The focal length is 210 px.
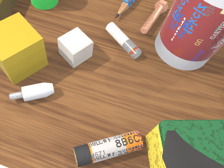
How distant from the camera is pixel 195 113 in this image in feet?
0.621

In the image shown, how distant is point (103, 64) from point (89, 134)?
69 mm

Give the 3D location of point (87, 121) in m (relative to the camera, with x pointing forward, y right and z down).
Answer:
(0.170, -0.020, 0.031)

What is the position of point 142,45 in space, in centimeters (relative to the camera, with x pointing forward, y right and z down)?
(21.8, 3.0, -3.9)

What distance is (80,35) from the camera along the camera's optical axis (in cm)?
18.4

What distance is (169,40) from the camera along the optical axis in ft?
0.632

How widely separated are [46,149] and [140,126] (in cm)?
7.7

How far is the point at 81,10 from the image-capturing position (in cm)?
23.0

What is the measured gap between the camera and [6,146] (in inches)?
5.90

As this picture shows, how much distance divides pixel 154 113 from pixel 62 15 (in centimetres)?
14.0

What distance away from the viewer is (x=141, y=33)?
227 mm

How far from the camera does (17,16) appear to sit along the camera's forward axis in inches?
6.57

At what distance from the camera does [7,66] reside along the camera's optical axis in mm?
153

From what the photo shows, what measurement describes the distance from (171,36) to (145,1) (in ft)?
0.274

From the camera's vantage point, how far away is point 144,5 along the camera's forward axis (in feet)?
0.815

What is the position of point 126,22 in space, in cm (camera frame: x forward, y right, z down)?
(23.1, 1.5, -6.6)
